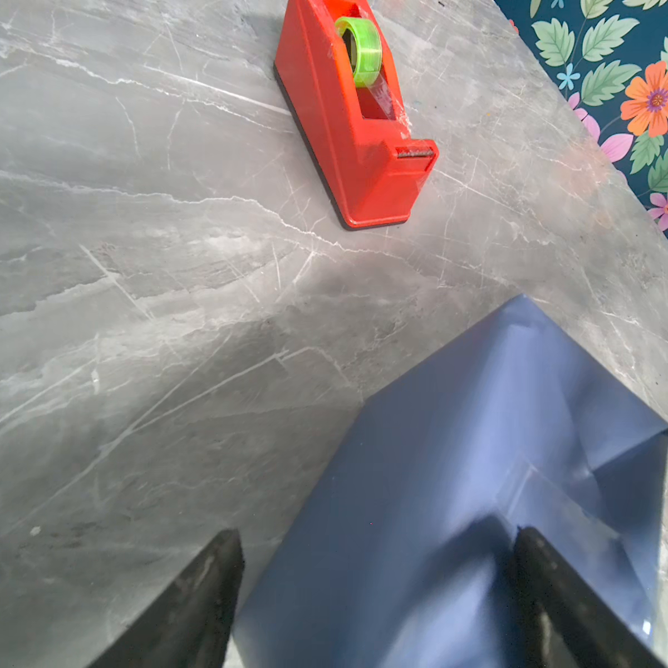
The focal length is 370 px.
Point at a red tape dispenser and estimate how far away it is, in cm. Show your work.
Position in the image: (335, 70)
Edge pixels: (301, 131), (398, 87)
Span in pixels = sqrt((398 - 301)^2 + (131 - 87)^2) = 107 px
Actual span: about 7.8 cm
Depth = focal length * actual span / span in pixels = 370 * 7.8 / 107 = 27.0 cm
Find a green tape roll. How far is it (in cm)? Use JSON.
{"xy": [358, 31], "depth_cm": 24.8}
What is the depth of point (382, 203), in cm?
27.1
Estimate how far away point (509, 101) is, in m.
0.475
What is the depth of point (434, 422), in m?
0.113
